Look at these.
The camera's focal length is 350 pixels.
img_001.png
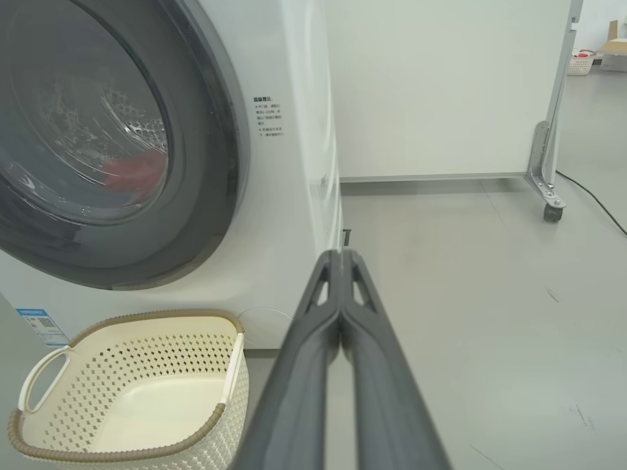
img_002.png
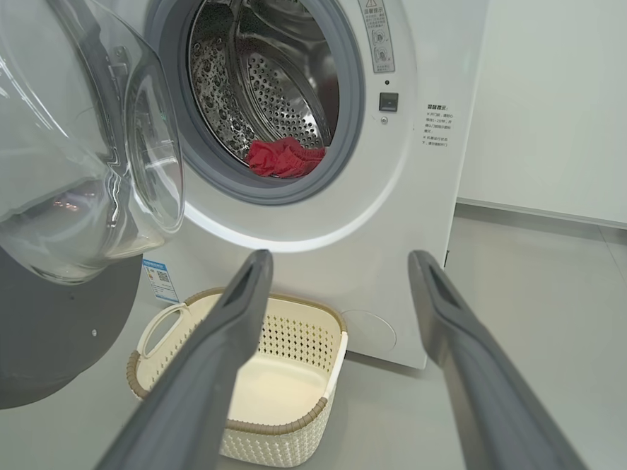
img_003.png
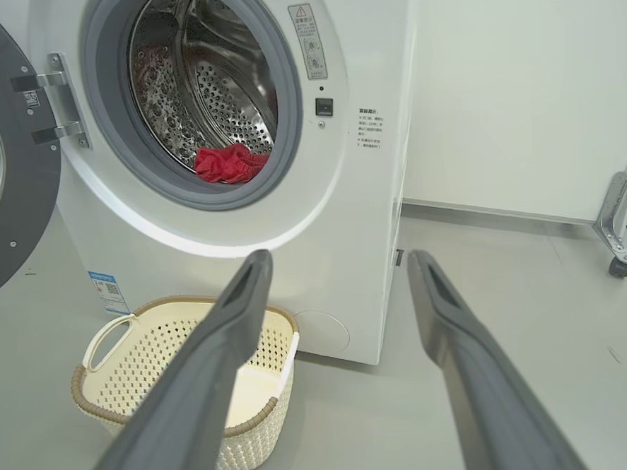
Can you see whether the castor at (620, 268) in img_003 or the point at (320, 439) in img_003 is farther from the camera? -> The castor at (620, 268) in img_003.
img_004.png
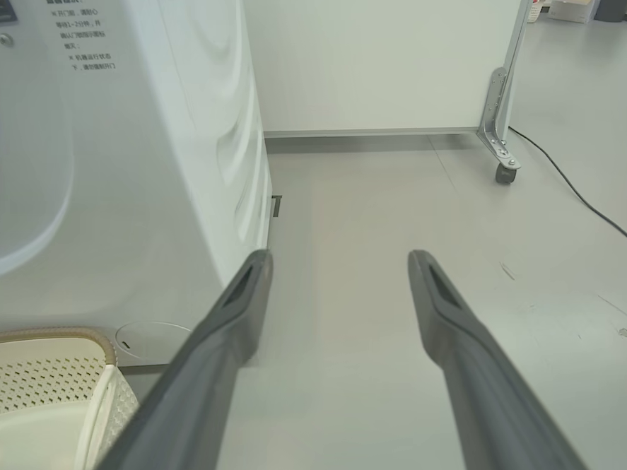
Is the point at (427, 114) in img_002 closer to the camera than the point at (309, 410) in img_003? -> Yes.
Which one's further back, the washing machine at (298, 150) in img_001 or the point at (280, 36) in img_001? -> The washing machine at (298, 150) in img_001.
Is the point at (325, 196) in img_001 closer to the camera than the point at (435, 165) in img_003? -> Yes.
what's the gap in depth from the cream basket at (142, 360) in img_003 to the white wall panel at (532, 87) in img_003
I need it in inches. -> Approx. 9.1 in.
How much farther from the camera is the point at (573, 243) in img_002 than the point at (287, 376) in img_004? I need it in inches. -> 17.0 in.
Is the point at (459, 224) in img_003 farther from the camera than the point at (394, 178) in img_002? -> Yes.
